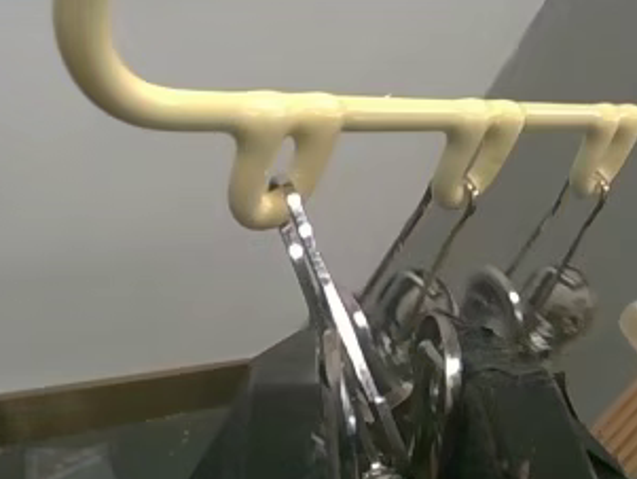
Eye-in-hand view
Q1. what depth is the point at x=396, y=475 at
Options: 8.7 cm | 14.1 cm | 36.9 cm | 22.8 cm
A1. 8.7 cm

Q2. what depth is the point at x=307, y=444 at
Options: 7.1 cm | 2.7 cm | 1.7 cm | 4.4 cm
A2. 7.1 cm

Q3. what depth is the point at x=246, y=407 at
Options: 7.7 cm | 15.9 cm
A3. 7.7 cm

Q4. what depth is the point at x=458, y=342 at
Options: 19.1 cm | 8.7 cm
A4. 8.7 cm

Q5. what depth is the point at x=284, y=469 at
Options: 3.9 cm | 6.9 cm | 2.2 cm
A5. 6.9 cm

